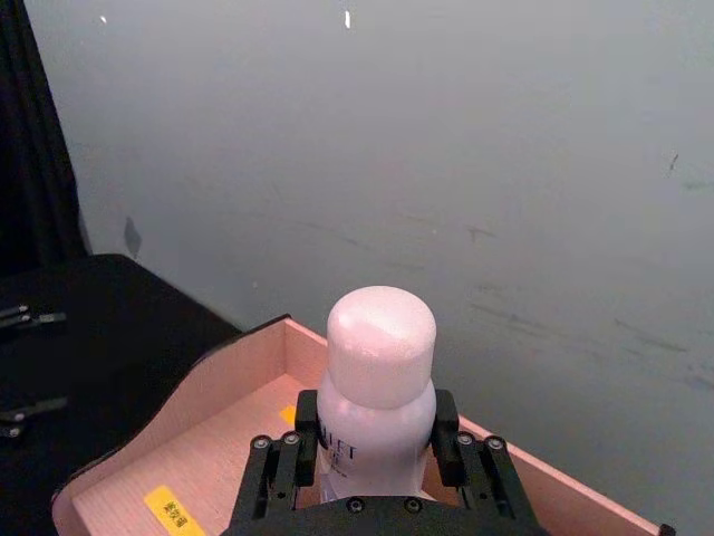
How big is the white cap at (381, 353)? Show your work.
Actual span ≈ 3.7 cm
Opposite edges: (381, 286), (381, 408)
Span in pixels = 408 - 286 = 122 px
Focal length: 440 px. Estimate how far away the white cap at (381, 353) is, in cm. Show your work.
Distance from the camera = focal length · actual span / span in pixels = 440 · 3.7 / 122 = 13.3 cm
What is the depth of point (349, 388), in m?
0.13
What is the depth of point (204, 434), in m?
0.32
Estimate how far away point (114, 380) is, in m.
0.49
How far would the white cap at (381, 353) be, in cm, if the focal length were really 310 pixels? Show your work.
Distance from the camera = focal length · actual span / span in pixels = 310 · 3.7 / 122 = 9.4 cm
